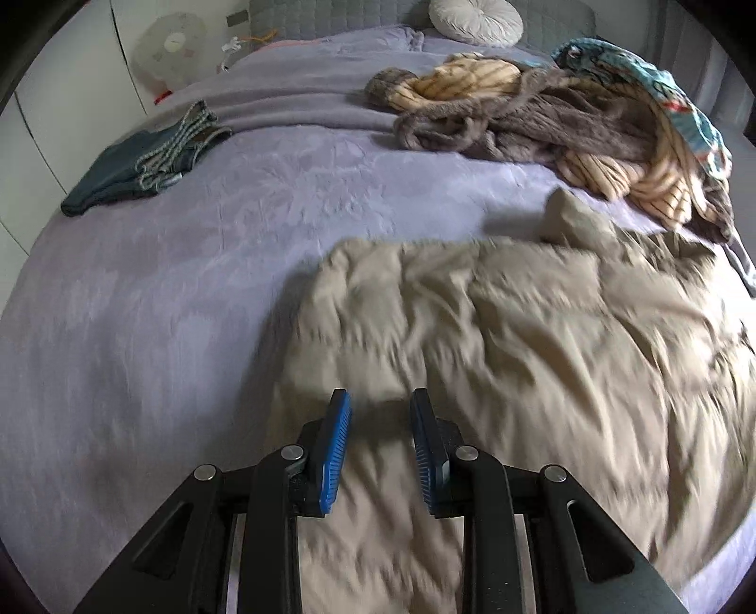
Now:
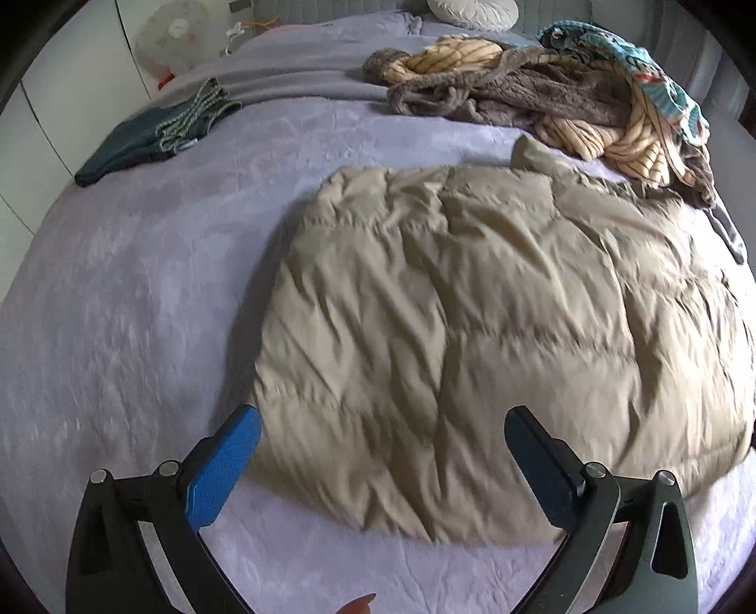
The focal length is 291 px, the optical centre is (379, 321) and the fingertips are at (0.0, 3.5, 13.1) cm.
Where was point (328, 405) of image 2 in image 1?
[344, 560]
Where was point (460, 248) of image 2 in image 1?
[503, 400]
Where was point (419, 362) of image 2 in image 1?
[444, 529]
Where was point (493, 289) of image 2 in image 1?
[539, 457]
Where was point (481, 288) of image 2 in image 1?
[524, 454]
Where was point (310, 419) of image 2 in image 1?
[325, 573]
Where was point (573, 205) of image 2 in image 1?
[620, 295]
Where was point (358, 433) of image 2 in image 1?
[377, 587]
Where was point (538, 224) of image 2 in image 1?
[590, 340]
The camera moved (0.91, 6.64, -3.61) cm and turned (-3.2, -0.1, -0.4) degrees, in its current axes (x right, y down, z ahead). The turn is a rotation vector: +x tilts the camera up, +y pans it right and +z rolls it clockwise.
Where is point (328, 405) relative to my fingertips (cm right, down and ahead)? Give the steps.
Same point in image 1: (344, 560)
Lens distortion: too large to triangulate
Estimated depth ≈ 15.3 cm
Right of the camera ≈ -2.8 cm
Down from the camera ≈ 4.6 cm
Offset = (right, down, depth) - fingertips = (-2.8, 4.6, 15.3) - (0.0, 3.5, 13.1) = (-2.8, 1.1, 2.2) cm
Between the fingers? no
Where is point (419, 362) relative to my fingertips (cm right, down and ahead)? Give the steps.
Same point in image 1: (444, 529)
Lens distortion: too large to triangulate
Estimated depth ≈ 14.4 cm
Right of the camera = (x - centre x) × depth / focal length = (419 - 379) × 14.4 / 291 = 2.0 cm
Down from the camera = (y - centre y) × depth / focal length = (362 - 321) × 14.4 / 291 = 2.0 cm
Offset = (right, down, depth) - fingertips = (2.0, 2.0, 14.4) - (0.0, 3.5, 13.1) = (2.0, -1.5, 1.3) cm
Between the fingers? no
